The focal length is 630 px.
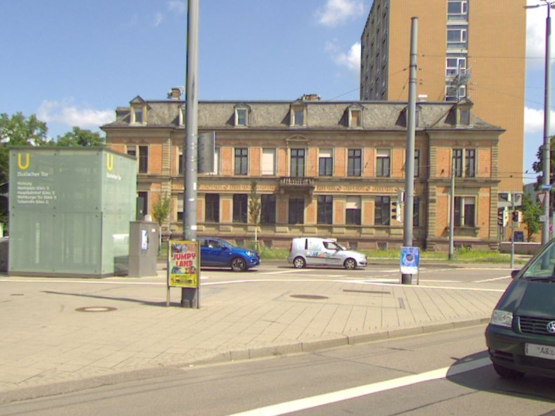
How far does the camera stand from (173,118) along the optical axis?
58.9 m

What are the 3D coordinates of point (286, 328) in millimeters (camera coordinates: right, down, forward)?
(126, 1829, 9804)

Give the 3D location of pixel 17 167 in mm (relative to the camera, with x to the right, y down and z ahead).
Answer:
(-8651, -1278, 20489)

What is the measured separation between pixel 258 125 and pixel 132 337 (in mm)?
49756

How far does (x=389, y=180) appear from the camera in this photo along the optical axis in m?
57.1

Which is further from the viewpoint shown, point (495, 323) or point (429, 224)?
point (429, 224)

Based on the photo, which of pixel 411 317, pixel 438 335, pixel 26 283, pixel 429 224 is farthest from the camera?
pixel 429 224

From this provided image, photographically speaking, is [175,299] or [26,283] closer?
[175,299]

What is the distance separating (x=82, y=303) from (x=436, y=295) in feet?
28.9

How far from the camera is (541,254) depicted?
775 centimetres

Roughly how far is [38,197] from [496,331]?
17.0 m

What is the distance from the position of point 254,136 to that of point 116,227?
3745 cm

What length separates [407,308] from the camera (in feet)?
42.7

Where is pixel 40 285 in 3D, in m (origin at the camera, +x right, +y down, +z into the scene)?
(-6.58, 2.06, 16.96)

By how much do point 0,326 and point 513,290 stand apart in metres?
7.31

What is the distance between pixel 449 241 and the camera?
56.0 metres

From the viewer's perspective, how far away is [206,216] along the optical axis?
209 ft

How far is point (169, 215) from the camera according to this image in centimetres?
5730

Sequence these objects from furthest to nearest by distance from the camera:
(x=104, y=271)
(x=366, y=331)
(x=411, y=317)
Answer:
(x=104, y=271) → (x=411, y=317) → (x=366, y=331)

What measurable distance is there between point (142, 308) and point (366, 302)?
5029 millimetres

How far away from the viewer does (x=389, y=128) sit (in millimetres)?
56757

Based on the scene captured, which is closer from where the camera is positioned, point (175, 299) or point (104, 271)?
point (175, 299)

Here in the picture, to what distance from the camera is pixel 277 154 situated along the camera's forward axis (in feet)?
189
